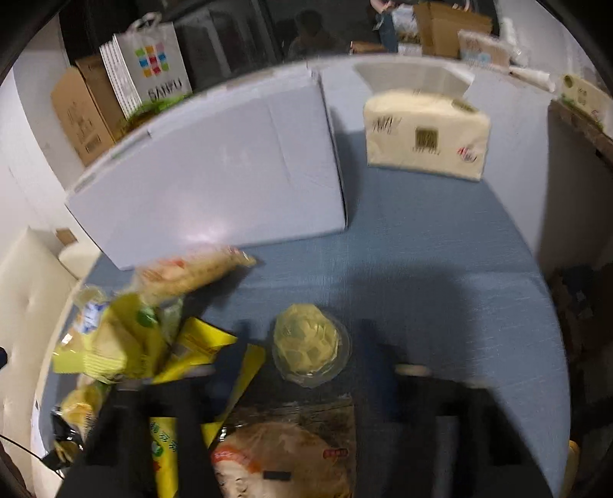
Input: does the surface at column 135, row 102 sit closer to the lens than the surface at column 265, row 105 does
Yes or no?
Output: no
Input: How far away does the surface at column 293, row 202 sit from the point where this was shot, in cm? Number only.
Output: 16.8
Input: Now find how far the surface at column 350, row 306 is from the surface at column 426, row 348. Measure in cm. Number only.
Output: 5.6
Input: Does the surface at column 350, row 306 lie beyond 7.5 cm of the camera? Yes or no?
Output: yes
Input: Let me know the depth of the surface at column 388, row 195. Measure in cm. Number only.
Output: 20.7
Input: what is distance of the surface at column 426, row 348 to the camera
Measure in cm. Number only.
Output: 11.6
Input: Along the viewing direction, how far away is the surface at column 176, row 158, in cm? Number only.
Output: 13.5
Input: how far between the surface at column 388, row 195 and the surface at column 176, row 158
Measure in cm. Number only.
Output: 18.4
